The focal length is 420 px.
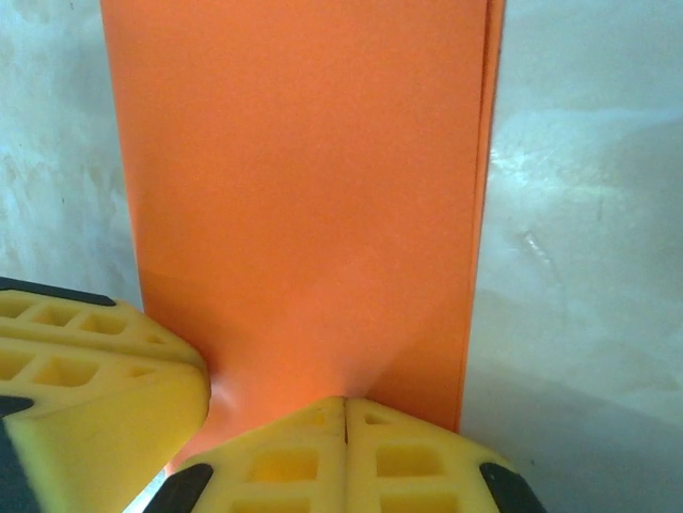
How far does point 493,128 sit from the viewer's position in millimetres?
63

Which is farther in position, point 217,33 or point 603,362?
point 217,33

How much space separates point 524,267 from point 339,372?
0.046 m

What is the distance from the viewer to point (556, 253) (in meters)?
0.061

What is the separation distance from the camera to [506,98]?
0.061m

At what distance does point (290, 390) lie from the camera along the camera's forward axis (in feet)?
0.337

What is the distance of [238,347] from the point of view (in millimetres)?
111

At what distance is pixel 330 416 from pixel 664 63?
74 mm

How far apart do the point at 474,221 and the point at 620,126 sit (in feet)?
0.076

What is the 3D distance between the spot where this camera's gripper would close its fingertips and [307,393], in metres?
0.011

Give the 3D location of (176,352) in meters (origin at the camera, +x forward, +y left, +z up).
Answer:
(0.108, 0.042, -0.023)

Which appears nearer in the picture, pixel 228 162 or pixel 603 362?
pixel 603 362

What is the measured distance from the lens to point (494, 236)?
0.218ft

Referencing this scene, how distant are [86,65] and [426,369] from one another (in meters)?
0.144

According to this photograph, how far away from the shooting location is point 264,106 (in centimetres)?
8.8

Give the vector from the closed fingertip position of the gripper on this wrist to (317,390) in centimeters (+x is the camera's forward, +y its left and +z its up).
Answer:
(0.4, 0.6, 0.5)

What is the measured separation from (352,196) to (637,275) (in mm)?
47

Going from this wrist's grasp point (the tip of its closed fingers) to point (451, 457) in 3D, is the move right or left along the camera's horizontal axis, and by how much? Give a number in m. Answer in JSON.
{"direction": "right", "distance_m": 0.017}

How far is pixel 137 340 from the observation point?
0.350 ft

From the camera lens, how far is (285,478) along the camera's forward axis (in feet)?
0.237

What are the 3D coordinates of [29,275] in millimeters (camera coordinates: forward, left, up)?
(222, 167, -8)

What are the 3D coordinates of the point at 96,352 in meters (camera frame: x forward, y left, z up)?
(0.097, 0.057, -0.021)

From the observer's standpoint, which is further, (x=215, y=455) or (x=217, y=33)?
(x=217, y=33)

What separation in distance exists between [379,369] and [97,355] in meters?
0.065

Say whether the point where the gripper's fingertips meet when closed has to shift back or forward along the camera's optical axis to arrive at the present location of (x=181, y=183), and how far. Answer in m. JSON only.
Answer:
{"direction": "forward", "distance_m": 0.018}
